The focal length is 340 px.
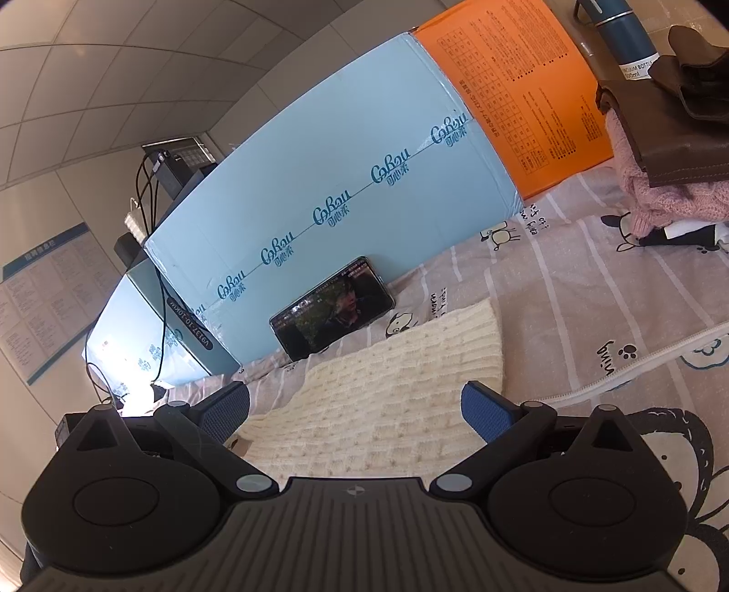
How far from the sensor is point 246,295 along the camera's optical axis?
17.64 inches

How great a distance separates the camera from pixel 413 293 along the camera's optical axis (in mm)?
400

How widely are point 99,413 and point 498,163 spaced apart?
43.4 centimetres

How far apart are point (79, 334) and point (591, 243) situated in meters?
2.55

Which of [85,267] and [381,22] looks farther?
[381,22]

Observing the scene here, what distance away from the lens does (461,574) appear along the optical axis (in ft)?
0.12

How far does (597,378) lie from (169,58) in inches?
122.23

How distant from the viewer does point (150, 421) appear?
0.257ft

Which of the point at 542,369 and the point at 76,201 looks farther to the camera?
the point at 76,201

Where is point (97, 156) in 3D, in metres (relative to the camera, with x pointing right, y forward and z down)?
(-2.413, 2.323, -1.388)

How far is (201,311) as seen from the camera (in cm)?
46.4

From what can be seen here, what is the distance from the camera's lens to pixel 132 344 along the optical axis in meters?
0.57

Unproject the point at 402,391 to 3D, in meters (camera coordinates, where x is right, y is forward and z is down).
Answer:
(0.033, 0.224, 0.060)

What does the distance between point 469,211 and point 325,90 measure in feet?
0.74

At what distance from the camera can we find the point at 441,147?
1.186 ft

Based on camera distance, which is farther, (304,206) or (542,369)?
(304,206)

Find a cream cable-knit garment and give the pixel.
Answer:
(378, 401)

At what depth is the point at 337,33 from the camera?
3.02 metres
